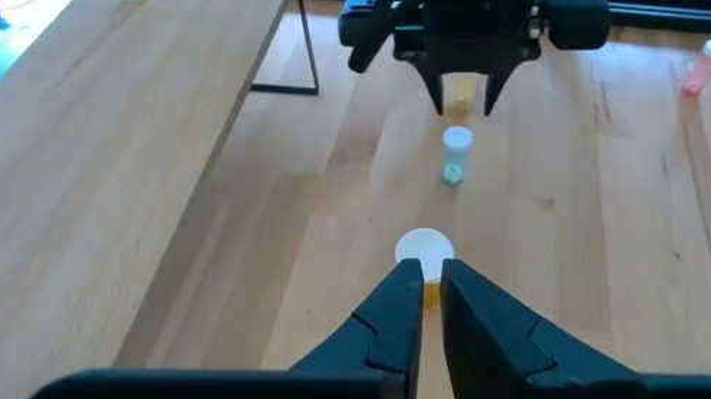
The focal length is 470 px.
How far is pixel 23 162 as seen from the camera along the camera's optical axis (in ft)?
1.079

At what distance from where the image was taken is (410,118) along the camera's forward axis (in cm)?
53.2

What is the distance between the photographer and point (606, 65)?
564 mm

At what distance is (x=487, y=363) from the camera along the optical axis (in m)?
0.069

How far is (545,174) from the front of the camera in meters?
0.472

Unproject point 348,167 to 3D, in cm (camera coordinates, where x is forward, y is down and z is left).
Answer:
(49.7, -3.4, 0.7)

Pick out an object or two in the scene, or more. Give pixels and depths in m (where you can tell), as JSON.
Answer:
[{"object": "pink bottle", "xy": [703, 63], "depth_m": 0.495}, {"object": "white-capped orange bottle", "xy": [424, 251]}, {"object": "small pale-green bottle", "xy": [456, 154], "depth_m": 0.434}]

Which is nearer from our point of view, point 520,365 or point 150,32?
point 520,365

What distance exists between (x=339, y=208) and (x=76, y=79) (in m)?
0.244

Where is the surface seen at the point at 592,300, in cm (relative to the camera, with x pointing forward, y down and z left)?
(38.8, 8.8, -20.6)

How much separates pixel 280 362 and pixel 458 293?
32.9 centimetres

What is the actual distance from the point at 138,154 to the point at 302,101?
26.3 centimetres

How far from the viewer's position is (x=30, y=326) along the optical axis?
0.258 meters

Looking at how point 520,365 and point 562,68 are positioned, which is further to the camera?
point 562,68

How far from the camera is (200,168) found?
0.316 m

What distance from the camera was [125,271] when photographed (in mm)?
274

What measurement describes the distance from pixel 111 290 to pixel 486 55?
265mm

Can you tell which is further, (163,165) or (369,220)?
(369,220)
